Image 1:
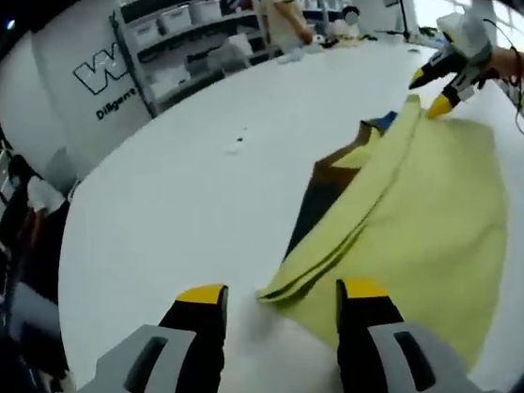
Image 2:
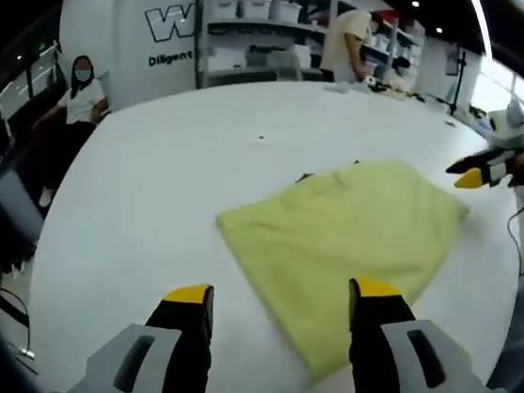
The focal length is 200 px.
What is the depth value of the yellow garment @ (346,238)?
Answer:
8.1 in.
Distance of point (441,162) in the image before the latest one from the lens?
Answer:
6.2 in.
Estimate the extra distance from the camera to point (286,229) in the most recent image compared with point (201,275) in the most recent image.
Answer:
1.5 in.
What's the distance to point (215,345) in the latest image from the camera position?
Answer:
5.1 in.
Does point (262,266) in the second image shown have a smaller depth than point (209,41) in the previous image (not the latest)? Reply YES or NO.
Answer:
YES.
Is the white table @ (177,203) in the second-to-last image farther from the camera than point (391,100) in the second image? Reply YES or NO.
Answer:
NO.
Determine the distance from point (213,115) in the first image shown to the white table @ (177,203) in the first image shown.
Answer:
11.0 in.
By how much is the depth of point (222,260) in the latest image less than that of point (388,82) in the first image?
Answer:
6.5 in.
